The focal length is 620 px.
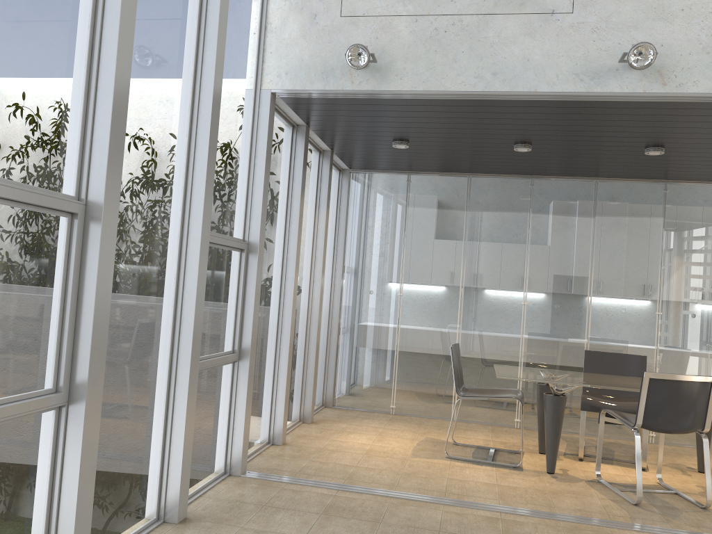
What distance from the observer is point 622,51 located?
3899 millimetres

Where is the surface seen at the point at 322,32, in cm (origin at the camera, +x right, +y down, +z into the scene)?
(-23, -163, 429)

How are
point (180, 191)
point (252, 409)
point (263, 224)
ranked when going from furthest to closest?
1. point (252, 409)
2. point (263, 224)
3. point (180, 191)

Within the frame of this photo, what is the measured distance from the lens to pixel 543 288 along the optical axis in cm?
656

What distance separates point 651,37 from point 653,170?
2344mm

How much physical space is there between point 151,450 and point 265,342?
5.75ft

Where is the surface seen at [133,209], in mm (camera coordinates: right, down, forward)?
(-1057, -273, 2934)

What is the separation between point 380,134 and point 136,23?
2.77m

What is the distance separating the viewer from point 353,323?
696 cm

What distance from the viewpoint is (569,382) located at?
4.78 m

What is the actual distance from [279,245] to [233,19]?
6.01 ft

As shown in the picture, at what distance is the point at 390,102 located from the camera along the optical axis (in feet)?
14.5

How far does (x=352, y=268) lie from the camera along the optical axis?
7.00 m

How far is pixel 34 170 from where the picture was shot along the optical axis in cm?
227

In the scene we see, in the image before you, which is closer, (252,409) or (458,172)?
(252,409)

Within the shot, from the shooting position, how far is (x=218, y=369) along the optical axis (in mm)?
4038

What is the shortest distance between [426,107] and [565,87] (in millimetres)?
982

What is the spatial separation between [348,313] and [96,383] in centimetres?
455

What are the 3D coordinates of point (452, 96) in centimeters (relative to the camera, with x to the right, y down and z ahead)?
(65, -115, 416)

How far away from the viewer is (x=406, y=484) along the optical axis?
171 inches

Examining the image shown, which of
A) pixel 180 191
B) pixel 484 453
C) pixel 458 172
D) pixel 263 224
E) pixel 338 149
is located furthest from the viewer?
pixel 458 172

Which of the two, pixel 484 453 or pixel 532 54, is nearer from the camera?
pixel 532 54

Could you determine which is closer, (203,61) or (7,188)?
(7,188)
